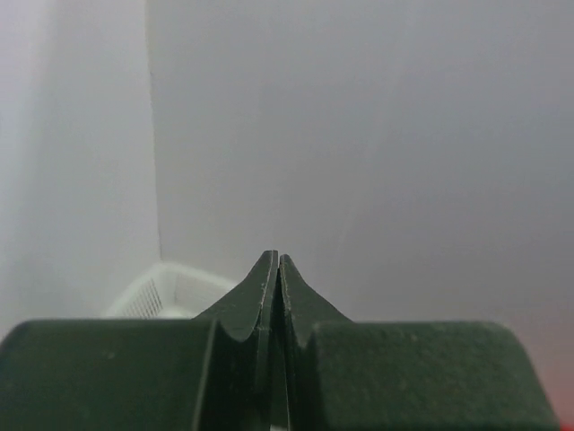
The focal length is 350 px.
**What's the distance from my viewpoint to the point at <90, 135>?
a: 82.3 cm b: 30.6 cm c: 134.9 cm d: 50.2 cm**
d

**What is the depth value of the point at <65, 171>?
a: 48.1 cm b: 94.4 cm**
a

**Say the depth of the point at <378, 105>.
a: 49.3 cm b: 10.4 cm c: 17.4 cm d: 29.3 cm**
a

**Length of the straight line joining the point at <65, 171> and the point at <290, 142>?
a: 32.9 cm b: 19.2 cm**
a

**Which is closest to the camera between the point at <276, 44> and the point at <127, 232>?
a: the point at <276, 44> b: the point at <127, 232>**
a

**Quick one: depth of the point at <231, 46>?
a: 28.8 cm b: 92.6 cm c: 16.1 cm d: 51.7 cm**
d

